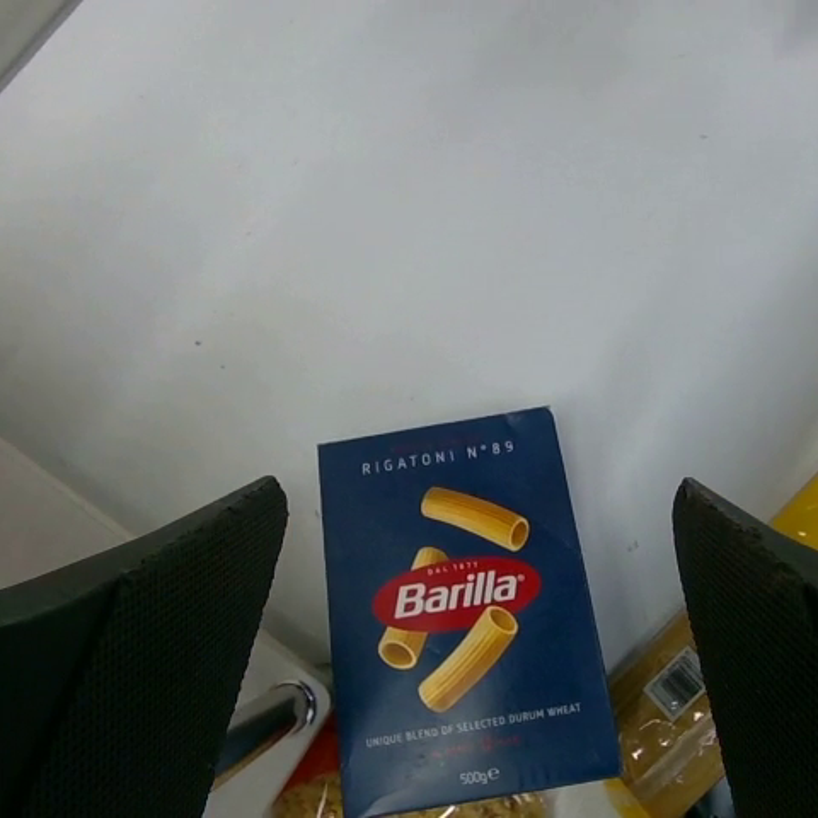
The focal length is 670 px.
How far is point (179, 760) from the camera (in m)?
0.100
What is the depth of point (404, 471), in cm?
37.8
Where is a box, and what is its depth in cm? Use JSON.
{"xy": [472, 685], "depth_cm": 33.4}
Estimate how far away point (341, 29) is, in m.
0.533
